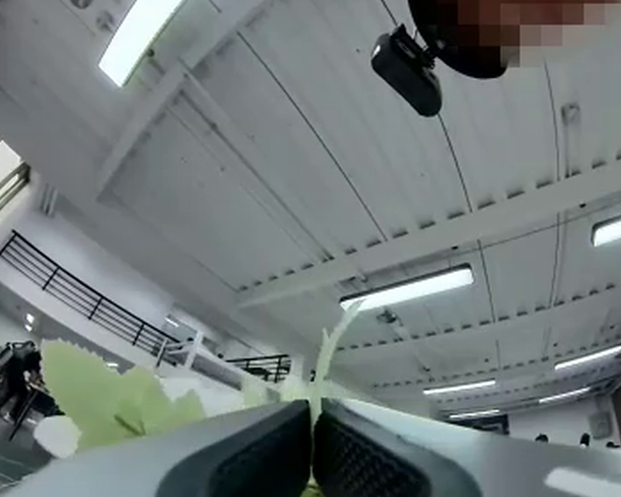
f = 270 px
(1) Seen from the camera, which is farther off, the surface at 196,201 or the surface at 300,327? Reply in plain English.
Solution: Of the surface at 196,201 and the surface at 300,327, the one farther from the camera is the surface at 300,327.
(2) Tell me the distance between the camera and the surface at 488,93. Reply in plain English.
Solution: Along the camera's viewing axis, the surface at 488,93 is 1.33 metres out.
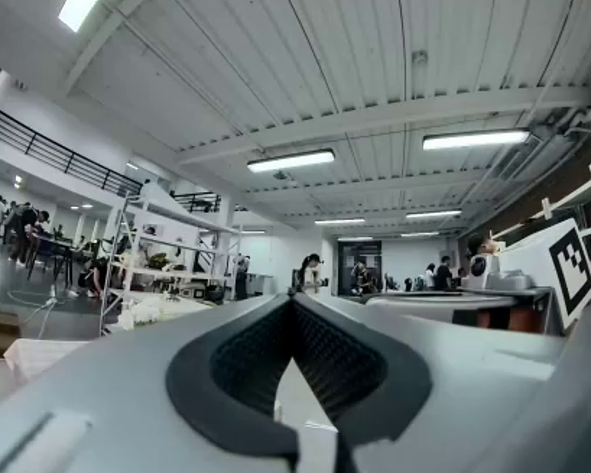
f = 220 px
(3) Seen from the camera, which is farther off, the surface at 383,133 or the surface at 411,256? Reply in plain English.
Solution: Of the surface at 383,133 and the surface at 411,256, the one farther from the camera is the surface at 411,256.
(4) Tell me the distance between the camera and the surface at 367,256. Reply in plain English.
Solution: Along the camera's viewing axis, the surface at 367,256 is 5.85 metres out.
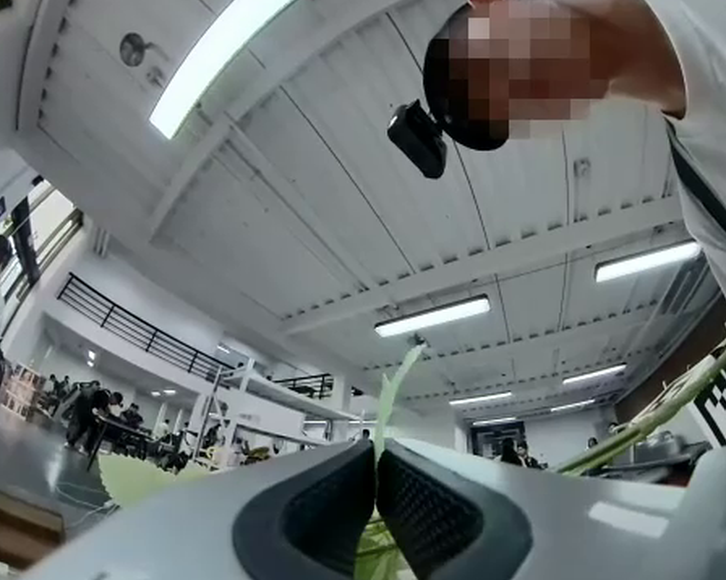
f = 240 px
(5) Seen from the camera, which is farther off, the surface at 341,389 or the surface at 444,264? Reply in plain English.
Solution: Of the surface at 341,389 and the surface at 444,264, the one farther from the camera is the surface at 341,389.
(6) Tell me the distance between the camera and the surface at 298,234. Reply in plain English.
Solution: Along the camera's viewing axis, the surface at 298,234 is 2.15 metres out.
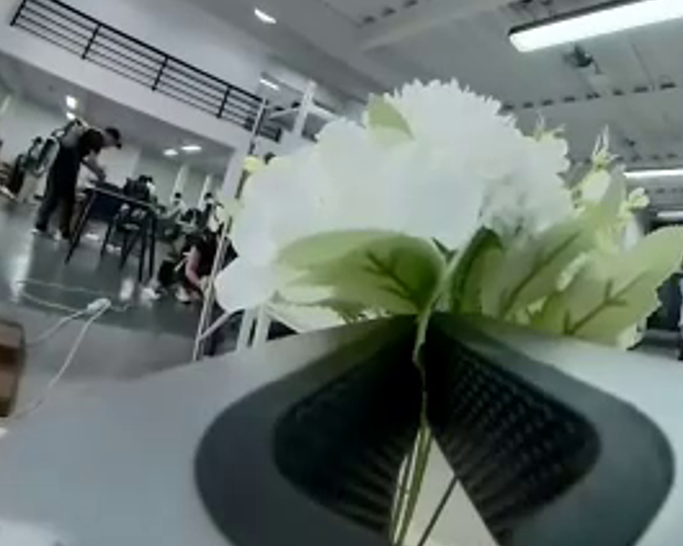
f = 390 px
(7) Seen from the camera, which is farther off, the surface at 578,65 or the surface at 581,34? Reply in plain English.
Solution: Of the surface at 578,65 and the surface at 581,34, the one farther from the camera is the surface at 578,65.
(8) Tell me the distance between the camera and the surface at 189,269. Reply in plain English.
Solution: Along the camera's viewing axis, the surface at 189,269 is 3.56 metres out.
